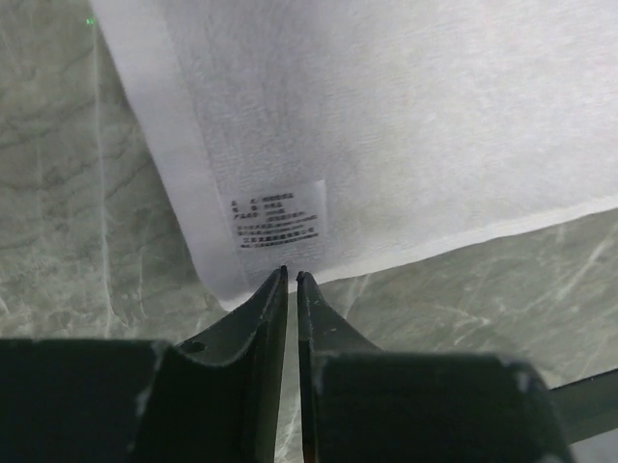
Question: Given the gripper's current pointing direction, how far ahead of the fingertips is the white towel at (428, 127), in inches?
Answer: around 1.2 inches

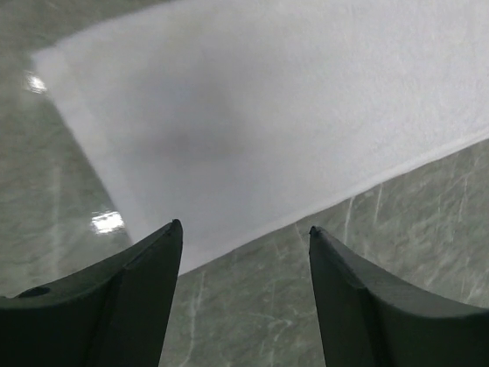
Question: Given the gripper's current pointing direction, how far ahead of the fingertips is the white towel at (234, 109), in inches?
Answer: around 4.7 inches

